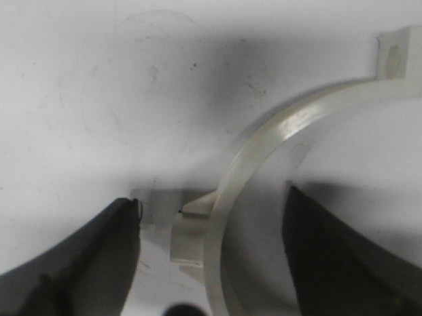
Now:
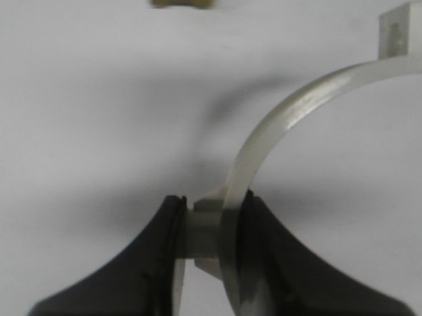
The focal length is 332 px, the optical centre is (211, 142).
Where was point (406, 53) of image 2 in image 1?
moved
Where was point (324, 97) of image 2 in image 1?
moved
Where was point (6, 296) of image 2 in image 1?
out of view
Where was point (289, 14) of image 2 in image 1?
out of view
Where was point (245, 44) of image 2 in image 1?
out of view
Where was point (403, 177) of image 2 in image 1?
out of view
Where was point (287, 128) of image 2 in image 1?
moved
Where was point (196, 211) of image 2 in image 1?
on the gripper
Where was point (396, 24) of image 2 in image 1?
moved
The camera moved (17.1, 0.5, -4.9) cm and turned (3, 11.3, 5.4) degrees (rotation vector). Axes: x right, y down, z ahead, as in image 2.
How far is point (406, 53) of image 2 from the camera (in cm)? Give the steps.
In image 1: it moved, so can't triangulate
Depth ≈ 10.6 cm
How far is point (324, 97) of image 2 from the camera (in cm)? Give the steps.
In image 1: it moved, so can't triangulate
Depth ≈ 10.8 cm
